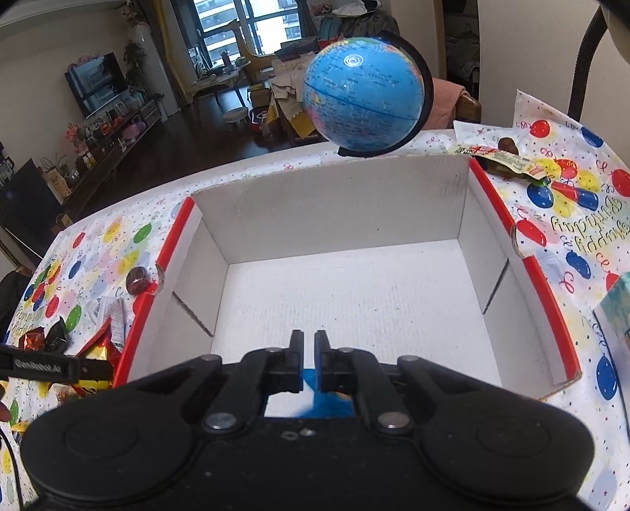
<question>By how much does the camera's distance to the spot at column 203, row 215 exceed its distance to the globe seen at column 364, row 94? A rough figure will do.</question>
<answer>About 5 centimeters.</answer>
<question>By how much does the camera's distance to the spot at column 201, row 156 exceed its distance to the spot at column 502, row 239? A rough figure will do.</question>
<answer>About 220 centimeters.</answer>
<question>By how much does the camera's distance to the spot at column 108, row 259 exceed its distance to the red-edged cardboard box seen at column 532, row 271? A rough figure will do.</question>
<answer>About 27 centimeters.</answer>
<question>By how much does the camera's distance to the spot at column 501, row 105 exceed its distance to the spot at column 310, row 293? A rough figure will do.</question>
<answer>About 40 centimeters.</answer>
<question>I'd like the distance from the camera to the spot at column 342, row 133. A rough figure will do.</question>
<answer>It's about 28 centimeters away.</answer>
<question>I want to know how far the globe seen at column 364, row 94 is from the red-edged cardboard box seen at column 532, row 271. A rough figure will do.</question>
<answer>Approximately 21 centimeters.</answer>
